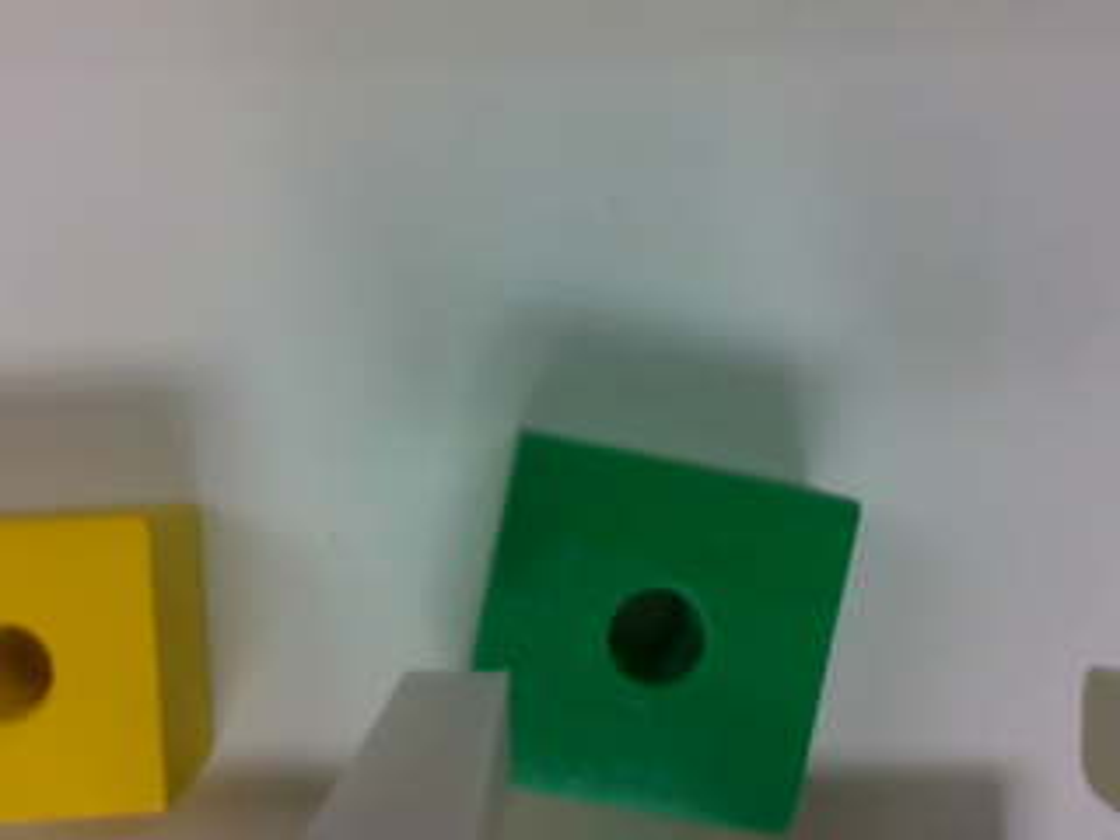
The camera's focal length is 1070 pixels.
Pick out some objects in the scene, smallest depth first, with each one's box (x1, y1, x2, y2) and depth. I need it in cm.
1. yellow cube: [0, 504, 214, 822], 17.7 cm
2. green cube: [472, 434, 858, 833], 20.9 cm

